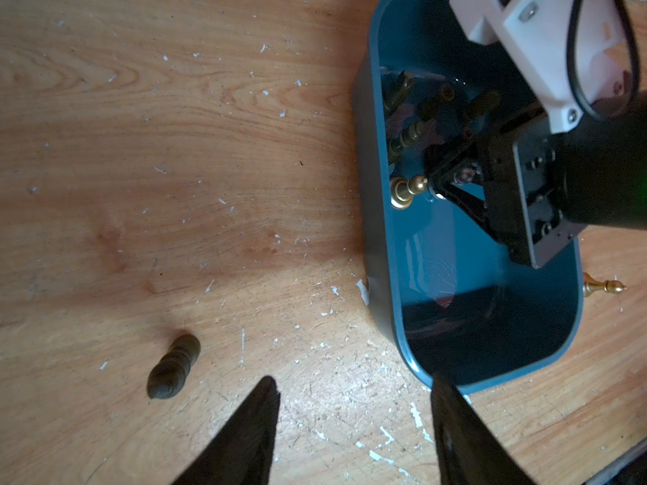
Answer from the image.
What's the depth of pixel (226, 435) in this frame? Tell me briefly. Answer: I'd say 2.8 inches.
Between pixel (542, 393) and pixel (400, 411), how far is it? Tell me briefly. Answer: Close to 6.5 inches.
i need the depth for pixel (379, 431)
Tell me briefly. Answer: Roughly 8.3 inches from the viewpoint.
